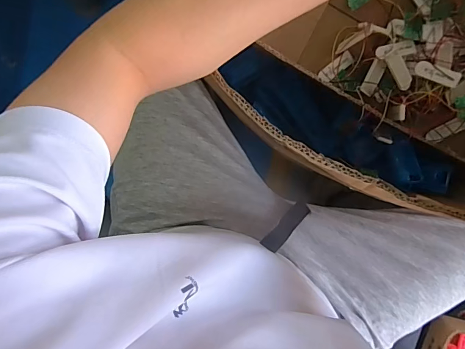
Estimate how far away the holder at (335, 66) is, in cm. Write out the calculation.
Edge pixels: (320, 80), (351, 54)
True size: about 5.9 cm
Size in pixels = sqrt((351 - 320)^2 + (80 - 54)^2) = 40 px
Focal length: about 370 px
Distance from the camera = focal length * true size / size in pixels = 370 * 5.9 / 40 = 54.6 cm
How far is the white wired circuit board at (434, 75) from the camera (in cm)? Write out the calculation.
Edge pixels: (414, 66), (459, 82)
True size: about 6.5 cm
Size in pixels = sqrt((459 - 414)^2 + (82 - 66)^2) = 48 px
Distance from the camera = focal length * true size / size in pixels = 370 * 6.5 / 48 = 50.1 cm
